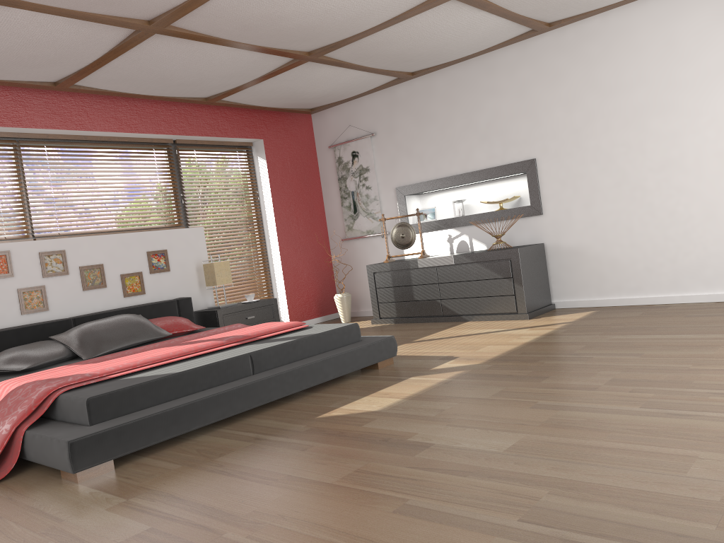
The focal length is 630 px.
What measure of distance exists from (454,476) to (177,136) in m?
4.88

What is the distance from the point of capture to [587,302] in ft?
18.0

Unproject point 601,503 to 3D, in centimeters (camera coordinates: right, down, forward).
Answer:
(67, 65, 176)

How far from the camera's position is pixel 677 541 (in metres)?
1.51

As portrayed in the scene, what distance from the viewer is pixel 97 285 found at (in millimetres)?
5190

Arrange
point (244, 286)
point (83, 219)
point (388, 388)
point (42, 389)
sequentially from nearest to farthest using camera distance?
point (42, 389)
point (388, 388)
point (83, 219)
point (244, 286)

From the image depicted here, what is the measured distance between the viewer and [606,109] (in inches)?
205

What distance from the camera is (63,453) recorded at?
8.43 feet

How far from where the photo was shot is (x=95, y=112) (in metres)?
5.40

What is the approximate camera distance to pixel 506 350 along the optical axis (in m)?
4.10

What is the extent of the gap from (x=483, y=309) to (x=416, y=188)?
5.32 ft

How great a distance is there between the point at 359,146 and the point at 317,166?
0.69 metres

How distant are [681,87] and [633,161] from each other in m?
0.64

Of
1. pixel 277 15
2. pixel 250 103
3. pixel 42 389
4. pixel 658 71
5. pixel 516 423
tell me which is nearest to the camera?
pixel 516 423

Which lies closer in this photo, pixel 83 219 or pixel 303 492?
pixel 303 492

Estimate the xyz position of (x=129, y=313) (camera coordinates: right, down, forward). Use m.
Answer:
(-1.92, 0.35, 5.19)

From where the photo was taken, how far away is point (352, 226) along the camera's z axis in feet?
23.5

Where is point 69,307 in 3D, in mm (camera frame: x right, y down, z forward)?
(-2338, 285, 5013)

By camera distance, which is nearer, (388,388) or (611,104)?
(388,388)

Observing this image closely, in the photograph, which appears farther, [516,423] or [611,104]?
[611,104]

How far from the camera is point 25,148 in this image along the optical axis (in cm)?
518

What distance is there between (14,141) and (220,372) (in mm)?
3146

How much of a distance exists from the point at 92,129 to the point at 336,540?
185 inches
